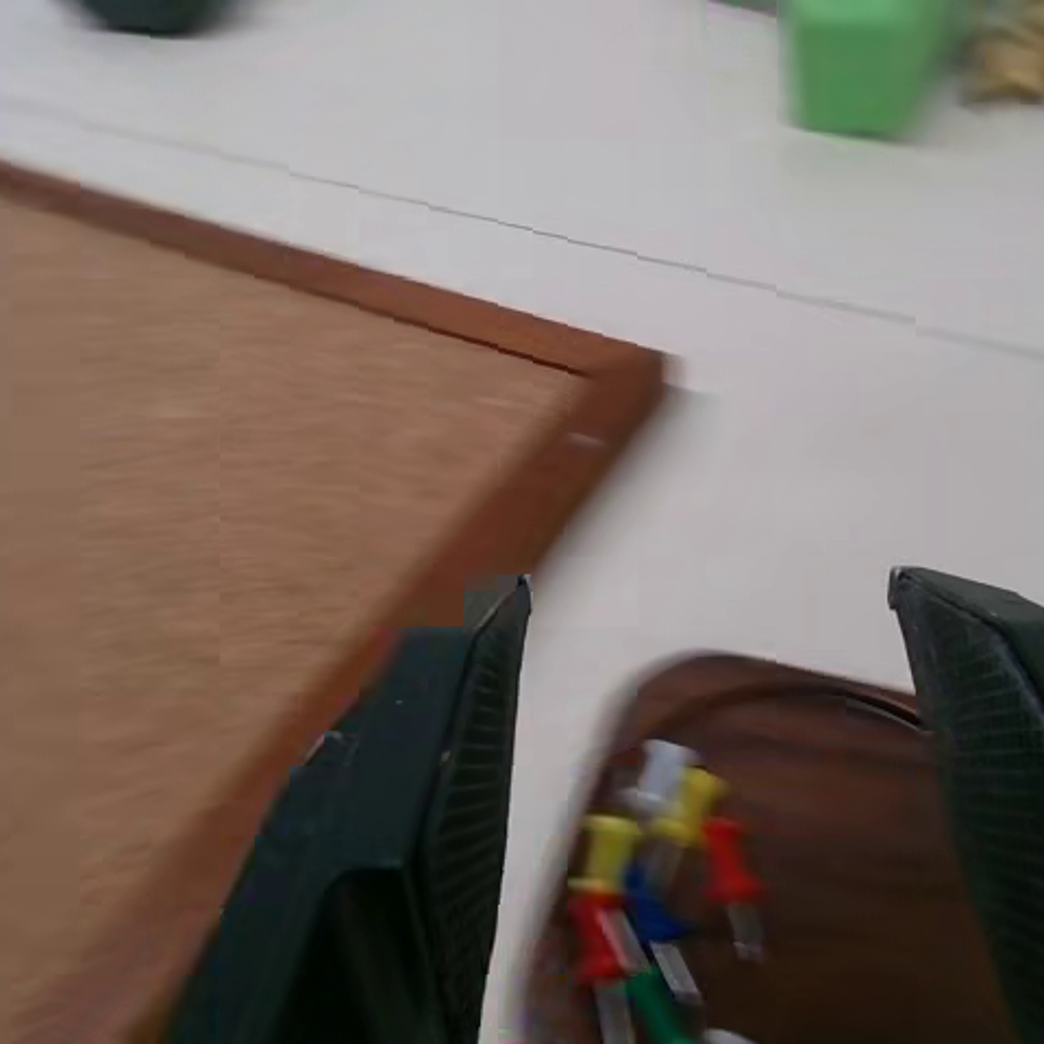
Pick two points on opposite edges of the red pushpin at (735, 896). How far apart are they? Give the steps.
Actual size: about 2.3 cm
Opposite edges: (730, 819), (739, 956)
Size in the image = sqrt((739 - 730)^2 + (956 - 819)^2) = 137 px
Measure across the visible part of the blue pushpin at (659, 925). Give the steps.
Actual size: about 2.2 cm
Opposite edges: (627, 873), (698, 988)
Size in the image = sqrt((698 - 627)^2 + (988 - 873)^2) = 135 px
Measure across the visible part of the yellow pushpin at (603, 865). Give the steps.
Actual size: about 1.3 cm
Opposite edges: (597, 893), (615, 817)
Size in the image = sqrt((615 - 597)^2 + (893 - 817)^2) = 78 px
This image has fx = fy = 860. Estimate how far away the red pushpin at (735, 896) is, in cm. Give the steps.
Distance = focal length * actual size / size in the image = 860 * 2.3 / 137 = 14.4 cm
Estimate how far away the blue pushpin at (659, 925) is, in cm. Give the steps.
Distance = focal length * actual size / size in the image = 860 * 2.2 / 135 = 14.0 cm
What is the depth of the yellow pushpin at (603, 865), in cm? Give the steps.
Distance = focal length * actual size / size in the image = 860 * 1.3 / 78 = 14.3 cm
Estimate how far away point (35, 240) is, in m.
0.303
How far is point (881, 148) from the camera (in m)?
0.368
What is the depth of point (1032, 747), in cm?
7.0
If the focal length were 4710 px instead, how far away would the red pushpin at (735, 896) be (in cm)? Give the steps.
Distance = focal length * actual size / size in the image = 4710 * 2.3 / 137 = 79.1 cm
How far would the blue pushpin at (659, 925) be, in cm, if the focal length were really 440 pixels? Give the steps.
Distance = focal length * actual size / size in the image = 440 * 2.2 / 135 = 7.2 cm
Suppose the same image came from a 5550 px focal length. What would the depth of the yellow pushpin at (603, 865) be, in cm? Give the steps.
Distance = focal length * actual size / size in the image = 5550 * 1.3 / 78 = 92.5 cm
